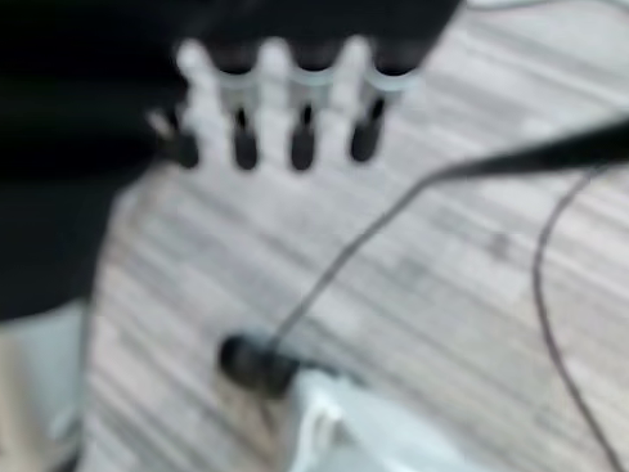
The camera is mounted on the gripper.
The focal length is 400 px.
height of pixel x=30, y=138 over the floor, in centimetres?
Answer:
53.0
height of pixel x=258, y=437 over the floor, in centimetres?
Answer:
0.0
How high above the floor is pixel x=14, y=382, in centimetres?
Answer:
47.5
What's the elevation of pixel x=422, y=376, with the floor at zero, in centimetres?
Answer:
0.0
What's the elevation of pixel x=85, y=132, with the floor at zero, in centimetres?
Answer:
52.7
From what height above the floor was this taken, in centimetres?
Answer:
58.5
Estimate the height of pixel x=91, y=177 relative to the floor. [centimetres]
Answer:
52.0
